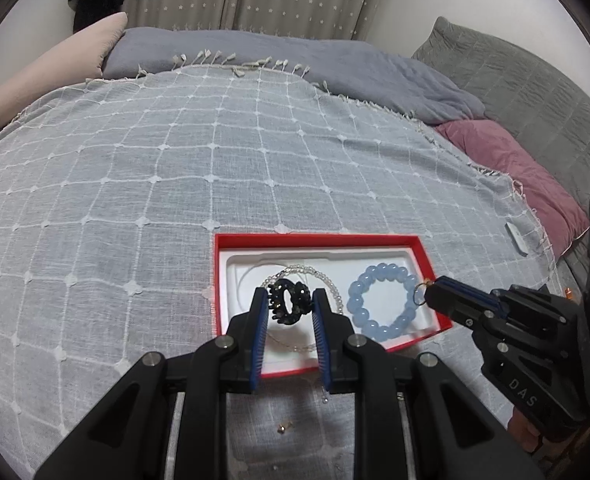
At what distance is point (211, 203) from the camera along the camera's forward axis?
0.238 meters

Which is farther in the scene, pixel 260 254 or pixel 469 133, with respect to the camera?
pixel 469 133

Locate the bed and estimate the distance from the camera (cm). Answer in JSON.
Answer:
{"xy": [143, 166], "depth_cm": 24.6}

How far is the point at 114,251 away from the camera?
0.577 ft

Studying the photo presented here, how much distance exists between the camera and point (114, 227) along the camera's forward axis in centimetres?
18.9

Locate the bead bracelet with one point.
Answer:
(381, 298)

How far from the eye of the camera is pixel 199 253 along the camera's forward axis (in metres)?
0.202

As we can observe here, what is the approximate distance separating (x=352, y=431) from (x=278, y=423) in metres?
0.060

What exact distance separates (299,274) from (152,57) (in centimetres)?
70.1

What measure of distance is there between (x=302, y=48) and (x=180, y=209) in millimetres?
994

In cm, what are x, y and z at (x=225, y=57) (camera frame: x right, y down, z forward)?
(-17.8, -47.4, 47.2)

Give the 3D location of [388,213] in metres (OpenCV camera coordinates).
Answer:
(0.128, -0.035, 0.309)

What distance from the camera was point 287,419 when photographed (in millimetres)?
140

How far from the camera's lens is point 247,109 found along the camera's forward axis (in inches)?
15.66

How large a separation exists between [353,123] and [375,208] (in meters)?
0.271

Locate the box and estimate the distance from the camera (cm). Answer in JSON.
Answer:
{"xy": [236, 240], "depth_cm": 15.9}

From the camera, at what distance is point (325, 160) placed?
345 millimetres

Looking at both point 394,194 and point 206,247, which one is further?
point 394,194

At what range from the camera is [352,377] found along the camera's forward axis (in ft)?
0.214

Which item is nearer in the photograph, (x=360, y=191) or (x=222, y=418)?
(x=222, y=418)
